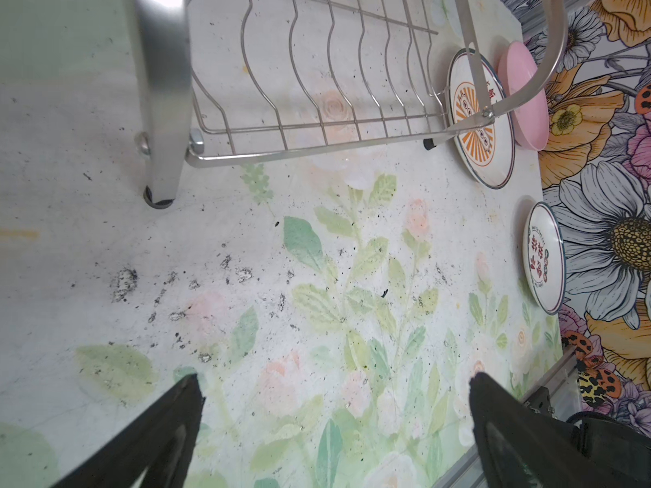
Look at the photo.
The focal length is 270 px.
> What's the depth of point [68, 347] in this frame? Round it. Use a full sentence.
The camera depth at point [68, 347] is 15 centimeters.
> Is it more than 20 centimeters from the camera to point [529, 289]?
yes
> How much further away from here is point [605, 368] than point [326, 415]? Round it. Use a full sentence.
The additional distance from the camera to point [605, 368], beyond point [326, 415], is 34 centimeters.
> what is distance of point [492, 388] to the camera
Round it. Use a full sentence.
The z-distance from the camera to point [492, 388] is 8 centimeters.
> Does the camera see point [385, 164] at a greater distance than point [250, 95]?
yes
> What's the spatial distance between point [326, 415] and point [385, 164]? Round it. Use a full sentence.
The straight-line distance between point [326, 415] and point [385, 164] is 24 centimeters.
